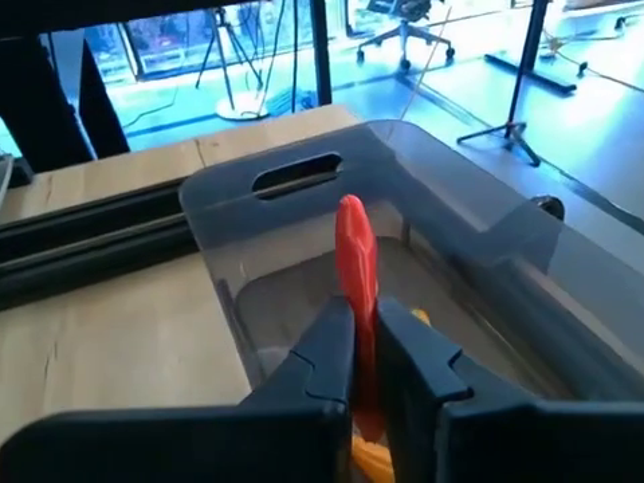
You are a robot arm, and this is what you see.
I want to know how far the carrot at x=356, y=274 is from the camera. (in metres)
0.10
Is the camera closer to the surface at x=197, y=121 than to the surface at x=424, y=77?
Yes.
How far does the camera sit from the surface at x=501, y=91 in metres?
2.55
